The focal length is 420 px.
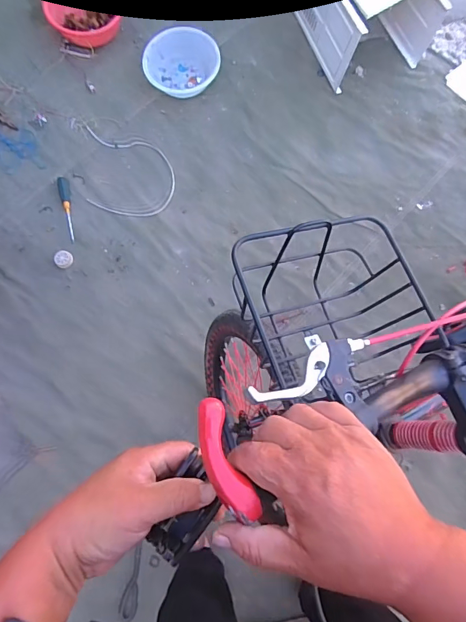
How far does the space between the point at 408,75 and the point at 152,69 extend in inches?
33.05

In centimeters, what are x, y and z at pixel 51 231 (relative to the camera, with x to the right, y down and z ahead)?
(-53.5, -23.2, 122.8)

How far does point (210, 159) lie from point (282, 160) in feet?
0.732

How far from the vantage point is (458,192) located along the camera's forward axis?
1.285 metres

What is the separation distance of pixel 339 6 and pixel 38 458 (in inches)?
60.10

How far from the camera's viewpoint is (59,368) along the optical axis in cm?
115.5

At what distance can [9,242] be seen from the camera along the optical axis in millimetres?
1219

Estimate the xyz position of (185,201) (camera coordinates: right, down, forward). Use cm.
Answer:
(-14.8, -33.7, 128.6)

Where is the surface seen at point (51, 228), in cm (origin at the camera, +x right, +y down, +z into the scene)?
(-53.4, -24.2, 123.0)

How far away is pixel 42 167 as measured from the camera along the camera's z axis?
4.176 feet

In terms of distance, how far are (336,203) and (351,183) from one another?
0.080 m

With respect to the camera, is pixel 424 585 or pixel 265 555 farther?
pixel 265 555

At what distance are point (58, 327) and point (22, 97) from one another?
73.1cm

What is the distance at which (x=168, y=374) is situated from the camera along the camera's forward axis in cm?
117.7

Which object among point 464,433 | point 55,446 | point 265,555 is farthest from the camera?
point 55,446

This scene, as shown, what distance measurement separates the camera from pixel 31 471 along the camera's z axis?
1118 millimetres

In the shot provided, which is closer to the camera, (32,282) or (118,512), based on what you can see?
(118,512)

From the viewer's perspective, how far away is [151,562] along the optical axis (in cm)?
106.9

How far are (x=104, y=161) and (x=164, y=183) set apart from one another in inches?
7.64

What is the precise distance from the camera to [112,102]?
131.6 cm

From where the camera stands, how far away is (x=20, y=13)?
1.304m

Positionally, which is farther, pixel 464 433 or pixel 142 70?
pixel 142 70

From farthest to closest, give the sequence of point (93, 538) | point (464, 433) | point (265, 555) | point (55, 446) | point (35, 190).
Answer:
point (35, 190)
point (55, 446)
point (464, 433)
point (93, 538)
point (265, 555)
